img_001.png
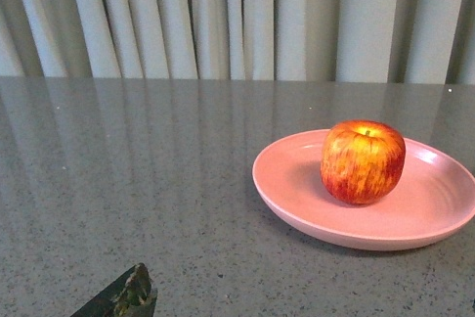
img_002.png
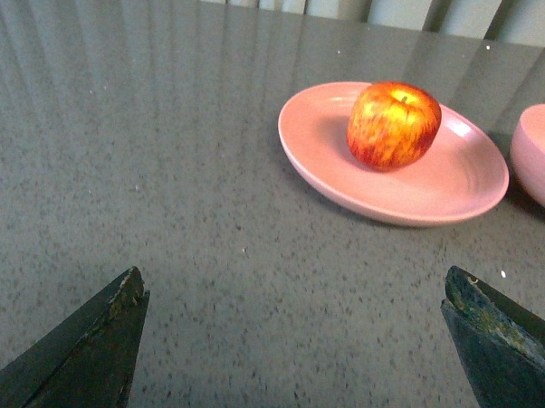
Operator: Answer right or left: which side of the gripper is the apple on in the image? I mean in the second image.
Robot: right
